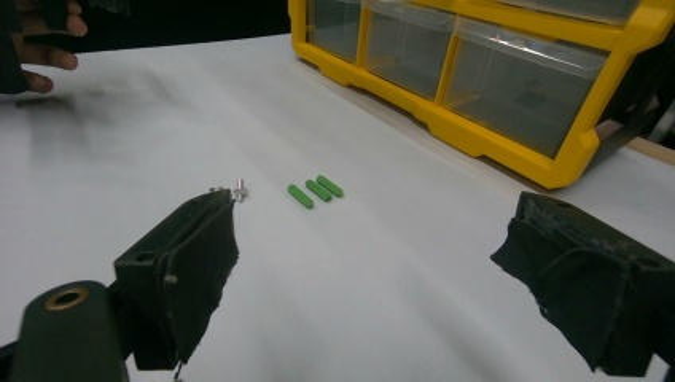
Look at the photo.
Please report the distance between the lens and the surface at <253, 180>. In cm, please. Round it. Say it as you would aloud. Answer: twenty-six centimetres
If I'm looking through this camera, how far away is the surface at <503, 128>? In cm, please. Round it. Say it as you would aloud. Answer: twenty-nine centimetres
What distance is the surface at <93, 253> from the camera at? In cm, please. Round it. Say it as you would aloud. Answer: twenty centimetres
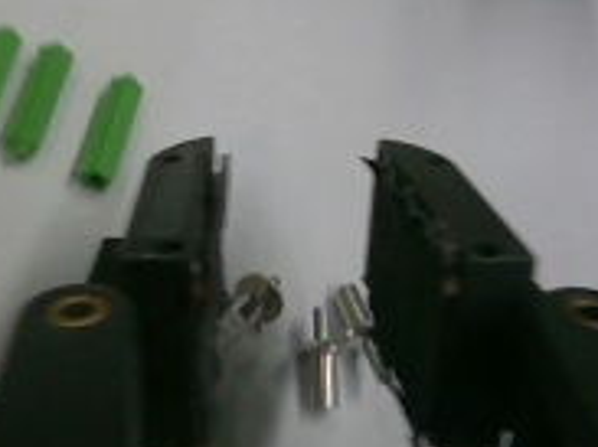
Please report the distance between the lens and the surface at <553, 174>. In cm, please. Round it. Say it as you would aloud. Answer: seventeen centimetres
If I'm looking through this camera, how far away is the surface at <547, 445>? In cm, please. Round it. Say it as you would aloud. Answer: seven centimetres
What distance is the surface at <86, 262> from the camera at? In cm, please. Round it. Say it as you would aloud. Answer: twelve centimetres
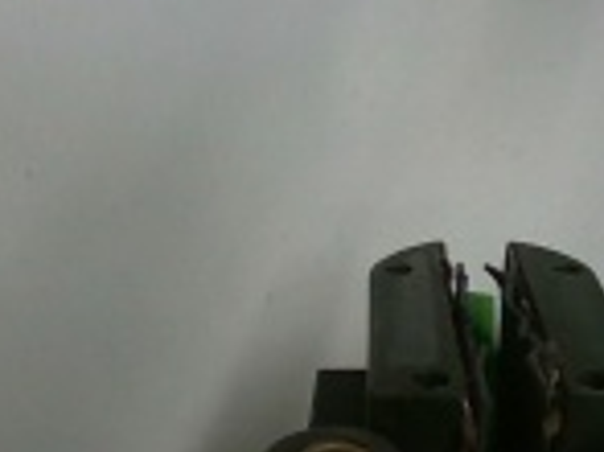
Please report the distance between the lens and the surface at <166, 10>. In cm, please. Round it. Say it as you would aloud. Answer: fifteen centimetres
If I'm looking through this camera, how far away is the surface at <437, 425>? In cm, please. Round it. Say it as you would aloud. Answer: eight centimetres
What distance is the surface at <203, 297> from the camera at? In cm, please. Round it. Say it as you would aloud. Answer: thirteen centimetres
